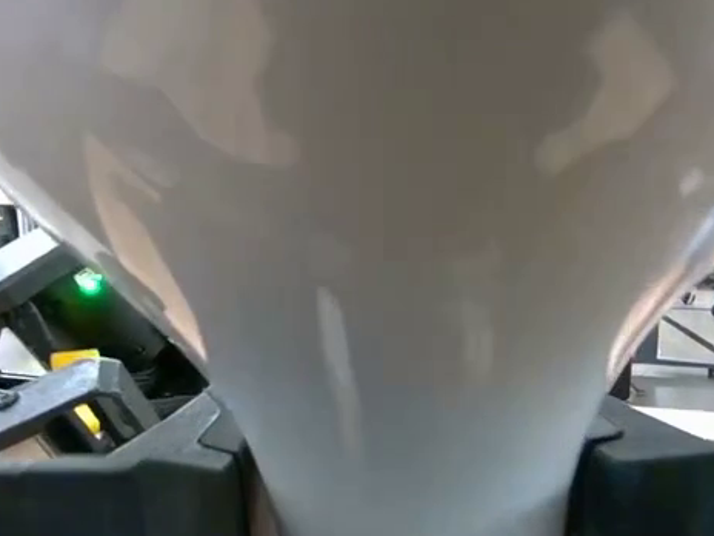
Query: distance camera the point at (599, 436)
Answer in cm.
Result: In this image, the depth of the point at (599, 436) is roughly 6.2 cm.
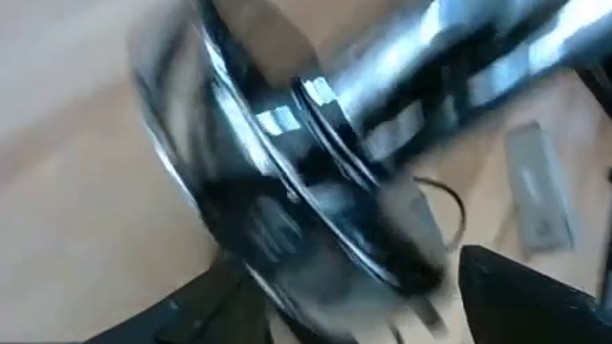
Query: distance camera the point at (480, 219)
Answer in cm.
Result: In this image, the depth of the point at (480, 219) is roughly 37.4 cm.
